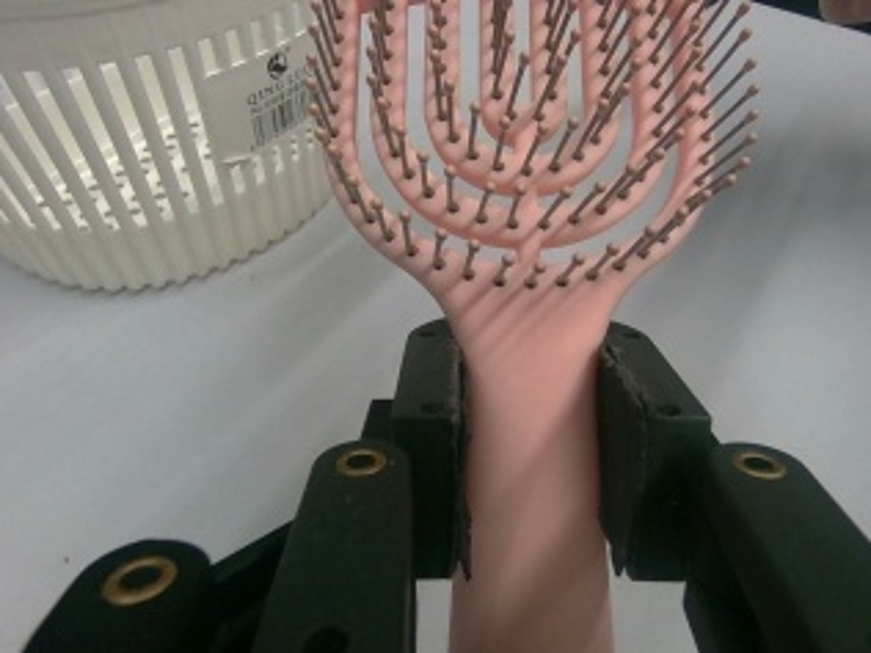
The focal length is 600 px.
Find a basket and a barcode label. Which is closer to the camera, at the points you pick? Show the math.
Basket: pixel (95, 117), depth ~ 15.5 cm
Barcode label: pixel (257, 92), depth ~ 17.6 cm
Compare the depths: 15.5 < 17.6
Closer to the camera: basket
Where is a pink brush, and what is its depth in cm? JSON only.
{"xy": [676, 89], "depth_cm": 8.8}
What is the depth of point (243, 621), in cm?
6.3
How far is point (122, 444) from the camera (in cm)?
17.4
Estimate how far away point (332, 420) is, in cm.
18.5
